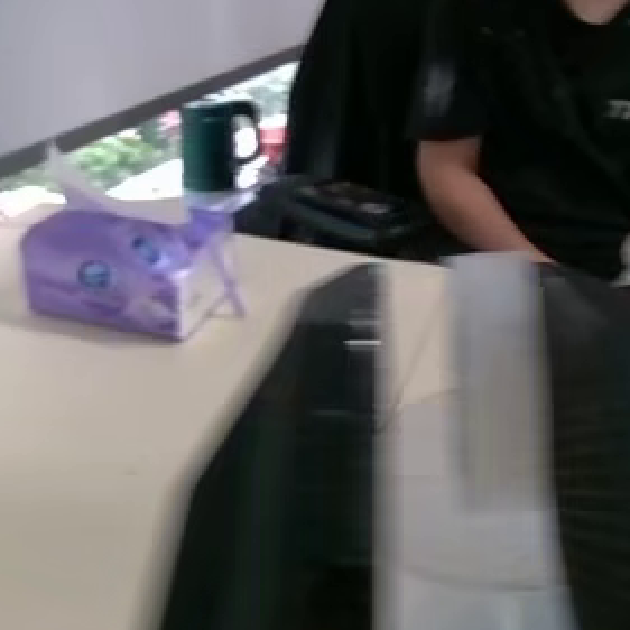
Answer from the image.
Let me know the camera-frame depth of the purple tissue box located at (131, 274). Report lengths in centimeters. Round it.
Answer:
56 cm
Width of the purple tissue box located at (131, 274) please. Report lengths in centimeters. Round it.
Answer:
7 cm
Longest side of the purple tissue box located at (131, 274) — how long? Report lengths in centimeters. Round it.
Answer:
13 cm
